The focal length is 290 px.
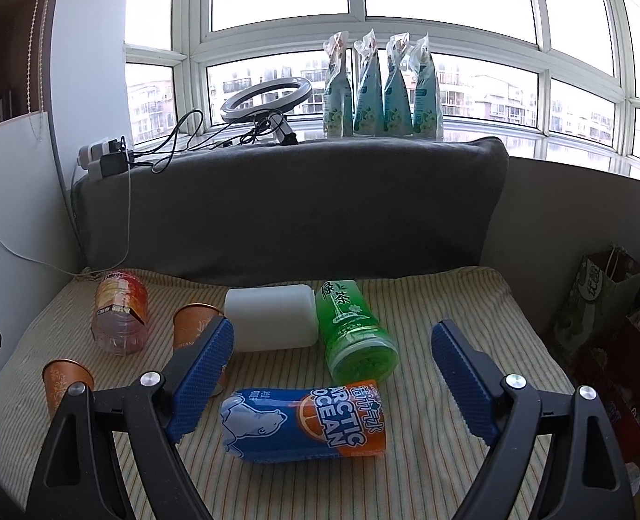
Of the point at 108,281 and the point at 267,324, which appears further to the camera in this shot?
the point at 108,281

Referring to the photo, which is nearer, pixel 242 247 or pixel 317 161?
pixel 317 161

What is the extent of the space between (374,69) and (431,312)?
1.479 ft

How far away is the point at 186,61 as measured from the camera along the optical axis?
891mm

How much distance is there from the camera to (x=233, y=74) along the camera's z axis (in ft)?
3.250

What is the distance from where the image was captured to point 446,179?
15.00 inches

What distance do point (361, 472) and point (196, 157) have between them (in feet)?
1.487

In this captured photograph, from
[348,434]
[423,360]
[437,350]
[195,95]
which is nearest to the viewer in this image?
[437,350]

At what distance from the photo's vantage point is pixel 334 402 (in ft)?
0.619

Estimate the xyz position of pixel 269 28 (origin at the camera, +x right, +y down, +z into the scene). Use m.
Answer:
(-0.210, -0.908, 0.840)

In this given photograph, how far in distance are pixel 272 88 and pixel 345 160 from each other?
0.503 meters

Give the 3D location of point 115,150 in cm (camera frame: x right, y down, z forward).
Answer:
(-42.7, -21.7, 44.8)

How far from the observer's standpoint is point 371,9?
2.636ft

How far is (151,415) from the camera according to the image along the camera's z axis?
5.9 centimetres

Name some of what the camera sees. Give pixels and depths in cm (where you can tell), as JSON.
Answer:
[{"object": "clear orange-label cup", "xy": [119, 305]}, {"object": "green tea cup", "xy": [354, 332], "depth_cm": 24.9}, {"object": "paper bag", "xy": [602, 295]}, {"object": "white cup", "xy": [273, 318], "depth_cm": 28.3}, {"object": "blue Arctic Ocean cup", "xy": [305, 425], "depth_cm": 17.7}]

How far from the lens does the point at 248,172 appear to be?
39.8 centimetres

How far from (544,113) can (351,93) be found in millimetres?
1102

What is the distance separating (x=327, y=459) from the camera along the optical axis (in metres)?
0.198
